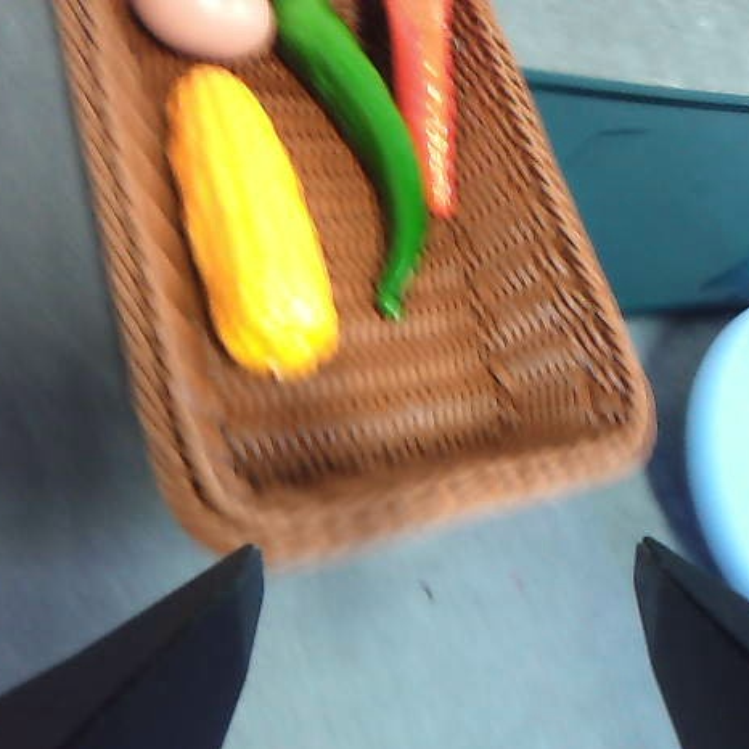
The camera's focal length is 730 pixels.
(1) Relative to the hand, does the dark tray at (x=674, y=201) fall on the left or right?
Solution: right
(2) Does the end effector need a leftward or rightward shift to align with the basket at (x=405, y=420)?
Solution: left
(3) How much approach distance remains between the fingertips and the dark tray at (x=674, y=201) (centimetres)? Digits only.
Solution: 37.5
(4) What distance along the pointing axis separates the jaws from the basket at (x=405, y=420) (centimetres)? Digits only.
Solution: 18.8
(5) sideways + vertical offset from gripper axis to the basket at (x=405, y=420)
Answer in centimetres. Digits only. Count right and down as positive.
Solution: [-2.1, 5.4]
